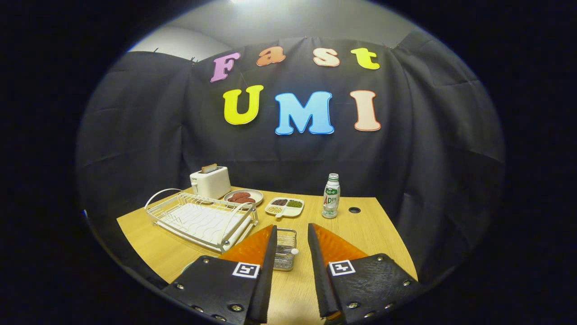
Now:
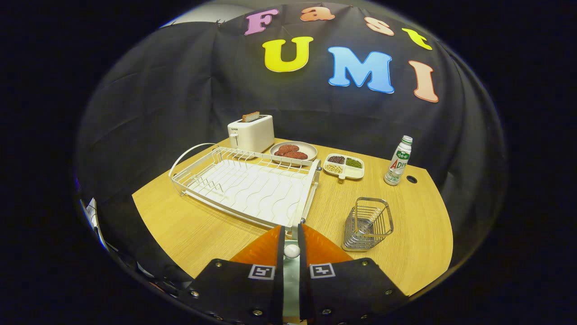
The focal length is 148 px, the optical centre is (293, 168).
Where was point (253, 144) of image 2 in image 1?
[210, 192]
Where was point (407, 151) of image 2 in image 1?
[335, 187]
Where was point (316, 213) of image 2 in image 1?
hidden
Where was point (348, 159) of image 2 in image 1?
[291, 201]
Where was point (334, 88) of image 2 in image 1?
[280, 137]
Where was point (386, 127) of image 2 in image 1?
[330, 166]
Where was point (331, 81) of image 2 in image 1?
[277, 131]
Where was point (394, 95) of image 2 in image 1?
[334, 134]
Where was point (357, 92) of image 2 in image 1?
[300, 138]
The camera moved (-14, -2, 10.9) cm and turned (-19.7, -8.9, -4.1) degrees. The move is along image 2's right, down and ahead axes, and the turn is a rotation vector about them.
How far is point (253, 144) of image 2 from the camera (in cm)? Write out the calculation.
In image 1: (210, 192)
Lens distortion: too large to triangulate
Depth ≈ 57.9 cm
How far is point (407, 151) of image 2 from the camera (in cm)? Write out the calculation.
In image 1: (335, 187)
Lens distortion: too large to triangulate
Depth ≈ 36.6 cm
